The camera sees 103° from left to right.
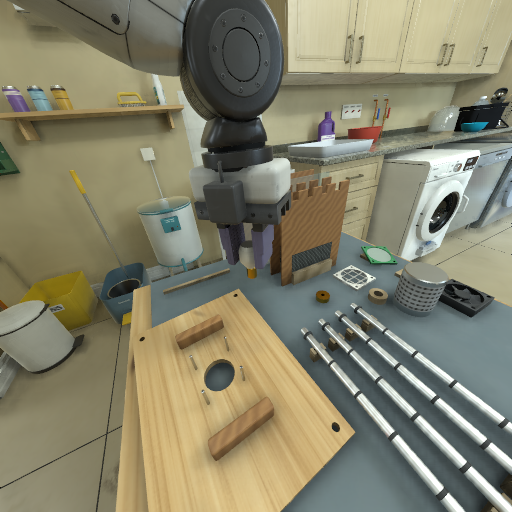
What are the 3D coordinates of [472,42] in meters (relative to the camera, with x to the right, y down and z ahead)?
(2.017, -1.989, 1.876)

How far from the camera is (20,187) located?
1.28 metres

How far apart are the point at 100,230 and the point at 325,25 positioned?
6.948ft

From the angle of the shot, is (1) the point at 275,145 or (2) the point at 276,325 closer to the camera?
(2) the point at 276,325

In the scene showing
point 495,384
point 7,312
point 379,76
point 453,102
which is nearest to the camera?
point 495,384

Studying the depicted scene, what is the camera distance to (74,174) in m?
1.24

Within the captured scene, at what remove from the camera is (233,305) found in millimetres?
358

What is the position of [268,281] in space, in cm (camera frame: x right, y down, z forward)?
(2.7, 5.5, 43.6)

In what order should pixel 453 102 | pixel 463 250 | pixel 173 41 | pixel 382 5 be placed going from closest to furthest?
pixel 173 41, pixel 382 5, pixel 463 250, pixel 453 102

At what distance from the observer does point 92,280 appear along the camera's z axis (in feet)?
5.59

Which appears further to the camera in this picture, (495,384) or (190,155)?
(190,155)

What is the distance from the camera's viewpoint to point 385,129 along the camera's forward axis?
92.65 inches

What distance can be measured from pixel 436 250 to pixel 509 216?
1.41m

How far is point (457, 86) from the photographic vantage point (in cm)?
252.2

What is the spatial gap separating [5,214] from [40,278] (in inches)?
19.66

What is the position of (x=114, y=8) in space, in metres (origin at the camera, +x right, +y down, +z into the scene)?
(-0.081, -0.141, 0.115)

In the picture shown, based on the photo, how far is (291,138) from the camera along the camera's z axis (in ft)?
6.27

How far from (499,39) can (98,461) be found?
446.5 cm

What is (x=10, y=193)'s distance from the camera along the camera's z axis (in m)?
1.27

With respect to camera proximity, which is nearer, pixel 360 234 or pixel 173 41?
pixel 173 41

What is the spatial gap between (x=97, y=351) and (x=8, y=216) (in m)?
1.06

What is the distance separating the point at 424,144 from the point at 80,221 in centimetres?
270.7

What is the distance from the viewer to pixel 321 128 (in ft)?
6.00
